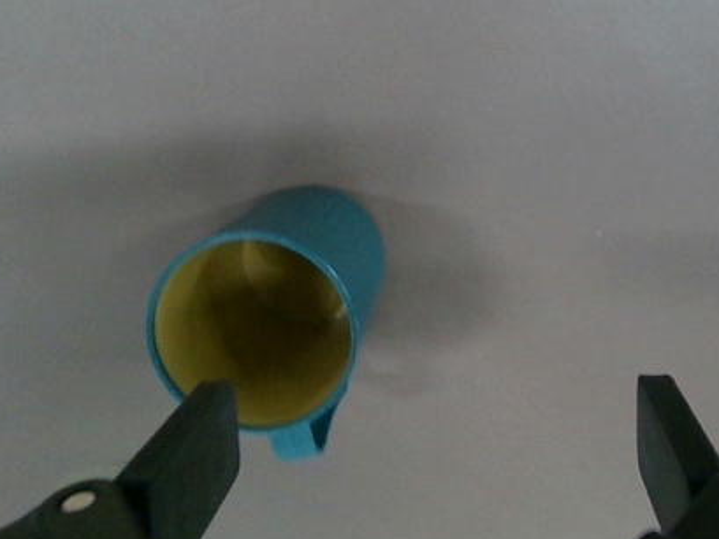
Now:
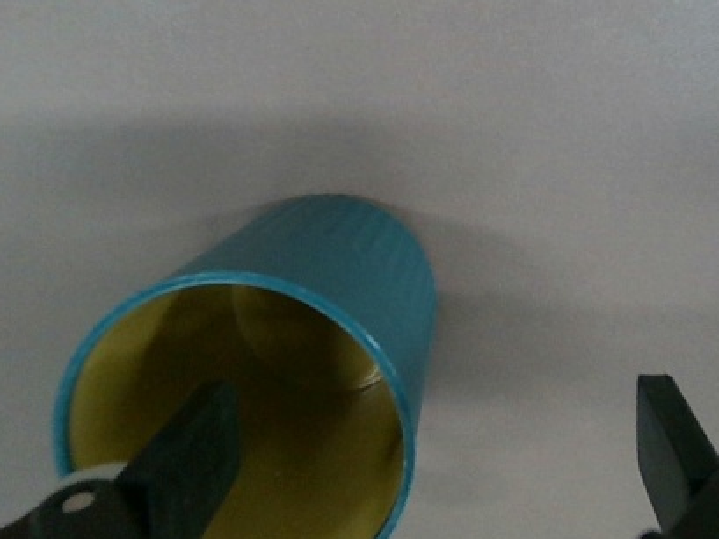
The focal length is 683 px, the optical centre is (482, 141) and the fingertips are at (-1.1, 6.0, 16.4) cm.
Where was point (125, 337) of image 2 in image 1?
[180, 285]
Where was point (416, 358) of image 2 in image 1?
[369, 299]
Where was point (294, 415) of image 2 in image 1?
[290, 334]
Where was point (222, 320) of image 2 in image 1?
[236, 269]
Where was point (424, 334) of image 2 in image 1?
[376, 281]
